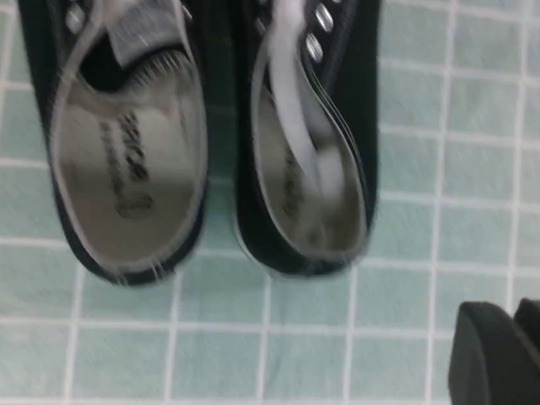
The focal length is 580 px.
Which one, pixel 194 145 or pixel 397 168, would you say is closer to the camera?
pixel 194 145

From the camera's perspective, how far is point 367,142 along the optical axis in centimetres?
27.4

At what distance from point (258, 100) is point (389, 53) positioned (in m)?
0.119

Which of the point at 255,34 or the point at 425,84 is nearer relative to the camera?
the point at 255,34

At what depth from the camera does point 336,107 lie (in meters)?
0.269

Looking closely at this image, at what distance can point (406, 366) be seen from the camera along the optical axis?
328mm

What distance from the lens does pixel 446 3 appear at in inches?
13.59

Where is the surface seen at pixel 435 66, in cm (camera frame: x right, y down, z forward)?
(9.7, -8.0, 34.1)

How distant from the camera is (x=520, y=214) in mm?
345

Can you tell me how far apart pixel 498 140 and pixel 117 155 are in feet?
0.716

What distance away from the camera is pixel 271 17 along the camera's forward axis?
9.83 inches

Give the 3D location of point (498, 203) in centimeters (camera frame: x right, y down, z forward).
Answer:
(13.5, 0.1, 34.3)

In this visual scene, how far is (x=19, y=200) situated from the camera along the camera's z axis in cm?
29.7

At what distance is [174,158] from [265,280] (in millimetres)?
83

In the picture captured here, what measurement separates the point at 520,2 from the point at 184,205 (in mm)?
240

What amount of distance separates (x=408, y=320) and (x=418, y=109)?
121 mm

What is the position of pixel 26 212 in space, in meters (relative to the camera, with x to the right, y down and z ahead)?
(-0.122, 0.005, 0.297)

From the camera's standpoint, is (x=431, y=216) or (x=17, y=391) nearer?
(x=17, y=391)

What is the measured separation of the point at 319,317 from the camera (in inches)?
12.61

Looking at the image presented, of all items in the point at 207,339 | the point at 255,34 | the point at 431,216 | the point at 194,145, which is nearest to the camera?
the point at 255,34

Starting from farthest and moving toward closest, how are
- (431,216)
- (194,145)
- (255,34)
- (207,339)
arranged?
(431,216)
(207,339)
(194,145)
(255,34)

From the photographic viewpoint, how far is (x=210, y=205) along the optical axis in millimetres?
313

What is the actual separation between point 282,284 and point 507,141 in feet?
0.523
